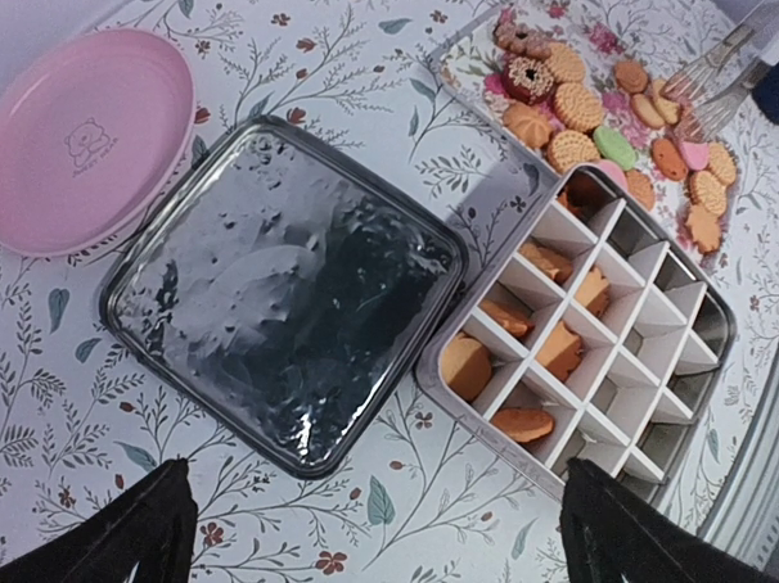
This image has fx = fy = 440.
**Question:** Suppose a straight sweep across the picture passes the green cookie at (609, 140) and then the metal lid at (287, 284). Does it end on the left or right side?
**Answer:** left

**Question:** Always grabbing the leftmost remaining item in view, which of the green cookie at (609, 140) or the metal lid at (287, 284) gets picked second?
**Answer:** the green cookie

